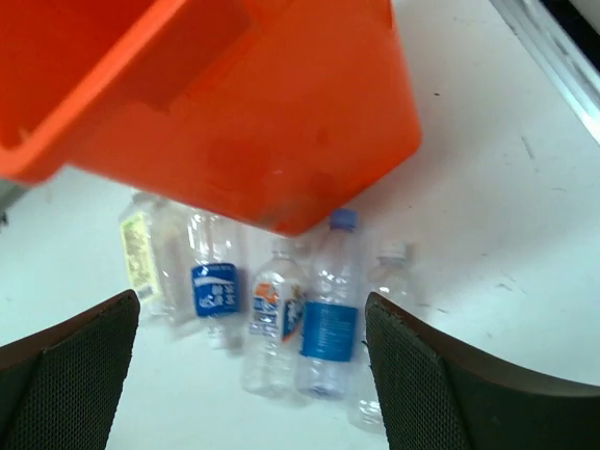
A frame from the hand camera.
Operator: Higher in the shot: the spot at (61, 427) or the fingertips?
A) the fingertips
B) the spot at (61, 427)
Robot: A)
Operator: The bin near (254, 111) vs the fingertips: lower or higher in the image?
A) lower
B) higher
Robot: B)
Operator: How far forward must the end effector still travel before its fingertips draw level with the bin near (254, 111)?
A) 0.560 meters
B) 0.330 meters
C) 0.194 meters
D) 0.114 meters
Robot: C)
